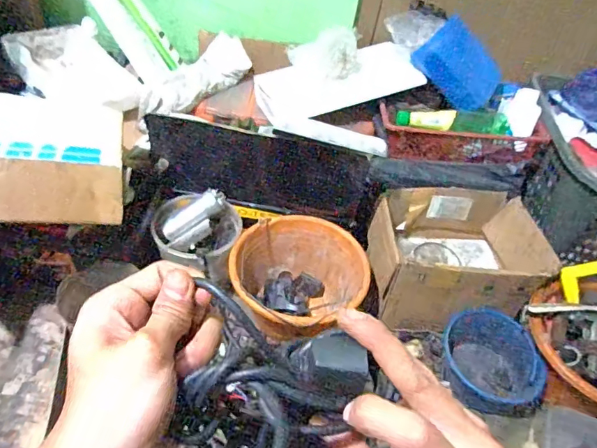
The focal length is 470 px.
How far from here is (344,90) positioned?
1.00m

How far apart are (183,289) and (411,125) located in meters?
0.83

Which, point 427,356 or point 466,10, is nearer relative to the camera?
point 427,356

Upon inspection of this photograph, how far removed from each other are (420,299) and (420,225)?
203 millimetres

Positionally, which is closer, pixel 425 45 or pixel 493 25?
pixel 425 45

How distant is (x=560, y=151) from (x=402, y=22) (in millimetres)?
407

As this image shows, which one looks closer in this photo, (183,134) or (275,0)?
(183,134)

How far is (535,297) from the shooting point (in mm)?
892

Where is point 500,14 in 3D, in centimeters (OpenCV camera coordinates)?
(44.3, -46.2, 105.2)

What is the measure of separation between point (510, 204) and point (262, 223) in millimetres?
527

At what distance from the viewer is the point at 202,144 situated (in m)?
0.92

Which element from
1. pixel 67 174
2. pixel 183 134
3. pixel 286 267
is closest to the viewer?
pixel 67 174

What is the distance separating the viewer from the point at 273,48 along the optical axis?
3.400 ft

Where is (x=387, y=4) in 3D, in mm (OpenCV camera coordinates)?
(196, -487, 1045)

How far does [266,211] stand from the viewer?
0.98 metres

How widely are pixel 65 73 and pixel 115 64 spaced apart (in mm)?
112

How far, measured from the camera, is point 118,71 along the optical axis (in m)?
1.06

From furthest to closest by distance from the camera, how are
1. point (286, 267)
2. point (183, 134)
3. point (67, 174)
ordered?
point (286, 267) > point (183, 134) > point (67, 174)

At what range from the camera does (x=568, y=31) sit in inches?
41.05

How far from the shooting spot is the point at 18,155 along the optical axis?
0.67 m

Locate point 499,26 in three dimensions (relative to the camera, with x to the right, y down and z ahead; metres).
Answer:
(0.445, -0.439, 1.064)

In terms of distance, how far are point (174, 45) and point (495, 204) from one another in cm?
81.9

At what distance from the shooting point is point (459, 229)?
1066 mm
